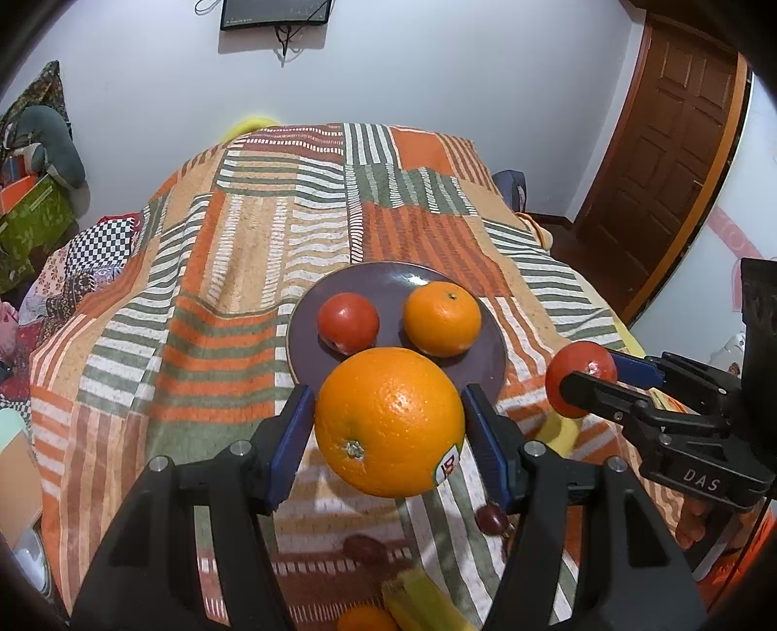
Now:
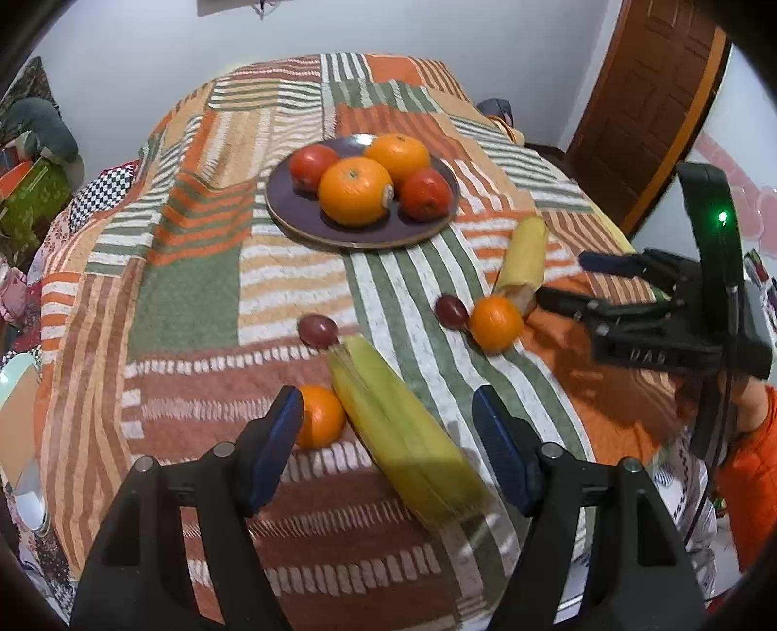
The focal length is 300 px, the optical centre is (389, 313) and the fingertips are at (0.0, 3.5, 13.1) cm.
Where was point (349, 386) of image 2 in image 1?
[406, 615]
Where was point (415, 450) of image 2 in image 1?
out of view
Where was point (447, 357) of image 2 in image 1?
[486, 561]
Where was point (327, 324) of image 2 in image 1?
[374, 546]
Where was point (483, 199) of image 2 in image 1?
[528, 359]
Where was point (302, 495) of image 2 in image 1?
out of view
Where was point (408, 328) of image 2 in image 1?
[452, 536]
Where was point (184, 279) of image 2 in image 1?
[198, 452]
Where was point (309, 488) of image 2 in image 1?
out of view
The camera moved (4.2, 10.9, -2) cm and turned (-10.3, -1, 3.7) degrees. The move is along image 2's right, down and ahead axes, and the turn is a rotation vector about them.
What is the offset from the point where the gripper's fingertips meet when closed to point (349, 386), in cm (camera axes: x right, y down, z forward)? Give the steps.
Match in image 1: (406, 615)
Lens distortion: too large to triangulate
Depth ≈ 14.6 cm
Right of the camera ≈ -2.0 cm
Down from the camera ≈ 3.7 cm
From the fingertips = (right, down, depth) - fingertips = (-2.0, 3.7, 14.6) - (0.0, 3.5, 13.1) = (-2.0, 0.2, 1.5) cm
If I closed now, would that point be between the fingertips? maybe
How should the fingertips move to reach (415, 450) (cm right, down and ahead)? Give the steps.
Match in image 1: out of view, so can't triangulate
Depth ≈ 11.9 cm
Right of the camera ≈ 1.1 cm
Down from the camera ≈ 5.9 cm
From the fingertips = (right, down, depth) - fingertips = (1.1, 5.9, 11.9) - (0.0, 3.5, 13.1) = (1.1, 2.4, -1.2) cm
If I closed now, would that point be between the fingertips? no
